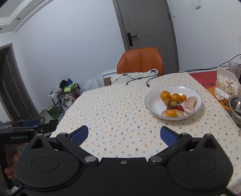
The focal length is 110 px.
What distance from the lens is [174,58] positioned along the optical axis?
172.0 cm

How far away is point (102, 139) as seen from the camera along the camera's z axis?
33.3 centimetres

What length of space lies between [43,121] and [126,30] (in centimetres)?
245.8

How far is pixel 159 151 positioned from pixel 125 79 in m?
0.834

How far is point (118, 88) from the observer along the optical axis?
65.3cm

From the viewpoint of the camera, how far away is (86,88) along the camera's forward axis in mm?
1771

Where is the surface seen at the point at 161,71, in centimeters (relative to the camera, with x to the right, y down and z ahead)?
(32.6, -24.2, 91.4)

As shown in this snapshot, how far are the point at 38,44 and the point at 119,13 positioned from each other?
172.0cm

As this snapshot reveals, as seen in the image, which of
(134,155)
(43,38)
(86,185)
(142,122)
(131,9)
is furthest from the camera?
(43,38)

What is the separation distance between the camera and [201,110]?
32.5 cm

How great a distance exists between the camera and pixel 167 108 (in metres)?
0.357

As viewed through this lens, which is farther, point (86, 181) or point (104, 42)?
point (104, 42)

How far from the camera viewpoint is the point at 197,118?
0.992 ft

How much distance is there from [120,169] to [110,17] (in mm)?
1953

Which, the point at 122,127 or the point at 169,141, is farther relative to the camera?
the point at 122,127

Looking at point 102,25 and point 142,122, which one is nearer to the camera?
point 142,122

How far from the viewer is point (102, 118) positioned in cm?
43.2

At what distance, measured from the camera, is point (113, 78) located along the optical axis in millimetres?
1085

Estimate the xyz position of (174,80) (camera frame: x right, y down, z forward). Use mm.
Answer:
(280, -112, 582)

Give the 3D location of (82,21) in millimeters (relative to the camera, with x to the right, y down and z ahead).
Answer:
(-693, -1311, 1466)

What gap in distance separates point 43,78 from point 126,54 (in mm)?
1962

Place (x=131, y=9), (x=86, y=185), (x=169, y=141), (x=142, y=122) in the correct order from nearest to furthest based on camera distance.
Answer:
(x=86, y=185)
(x=169, y=141)
(x=142, y=122)
(x=131, y=9)

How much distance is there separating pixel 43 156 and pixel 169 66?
2.042m
